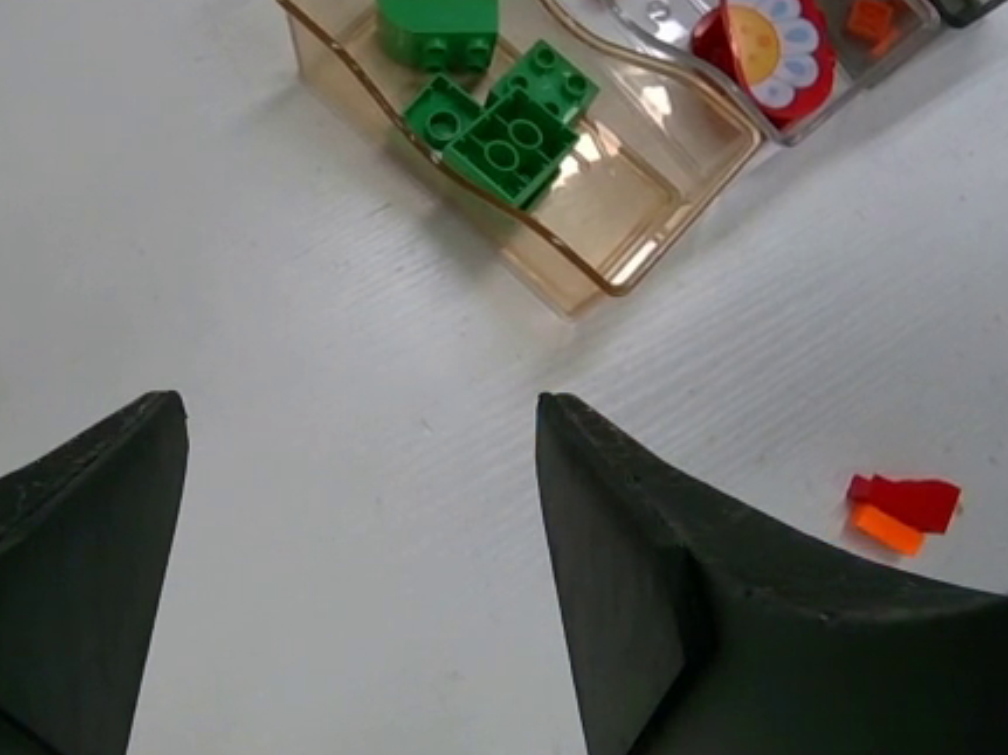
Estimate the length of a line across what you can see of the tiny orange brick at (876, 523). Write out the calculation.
Actual size ≈ 2.7 cm
Edge pixels: (852, 510), (919, 548)
Size in the image = √((919 - 852)² + (548 - 510)²) = 77 px
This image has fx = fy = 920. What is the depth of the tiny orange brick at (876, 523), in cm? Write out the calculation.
Depth = focal length × actual size / size in the image = 920 × 2.7 / 77 = 32.3 cm
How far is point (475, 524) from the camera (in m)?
0.345
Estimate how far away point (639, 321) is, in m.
0.363
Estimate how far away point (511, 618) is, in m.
0.339
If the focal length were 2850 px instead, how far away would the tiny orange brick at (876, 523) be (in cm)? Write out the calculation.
Depth = focal length × actual size / size in the image = 2850 × 2.7 / 77 = 99.9 cm
